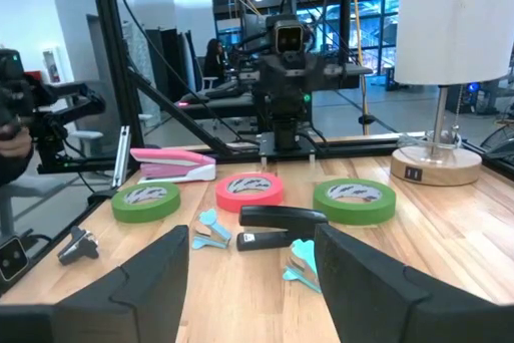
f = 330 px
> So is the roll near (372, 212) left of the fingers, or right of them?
right
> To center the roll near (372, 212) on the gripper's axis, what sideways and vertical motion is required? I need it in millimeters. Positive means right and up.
[196, -142]
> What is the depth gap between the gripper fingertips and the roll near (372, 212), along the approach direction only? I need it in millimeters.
313
